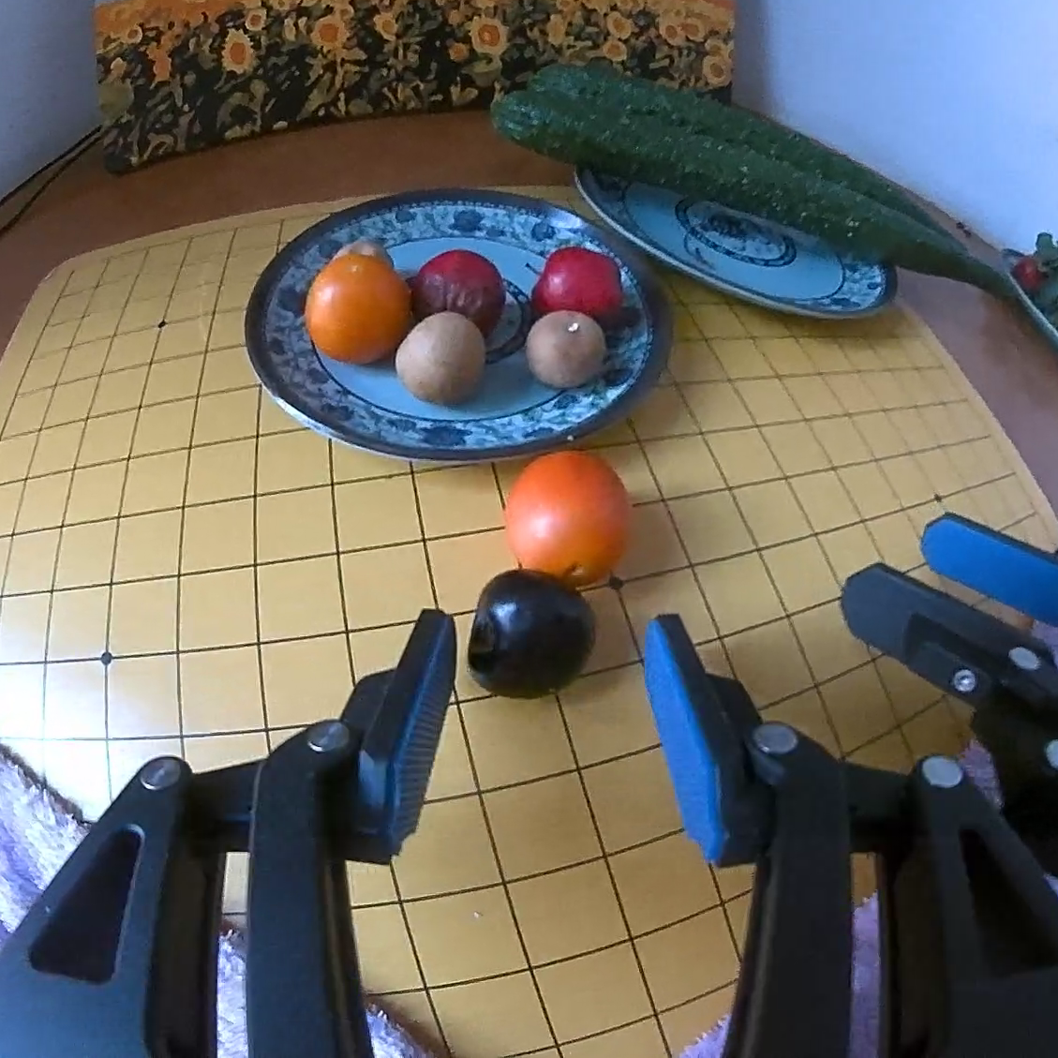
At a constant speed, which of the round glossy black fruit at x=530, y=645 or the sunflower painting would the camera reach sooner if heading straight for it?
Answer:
the round glossy black fruit
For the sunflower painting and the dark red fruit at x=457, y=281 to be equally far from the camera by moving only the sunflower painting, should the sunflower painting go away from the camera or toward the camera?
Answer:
toward the camera
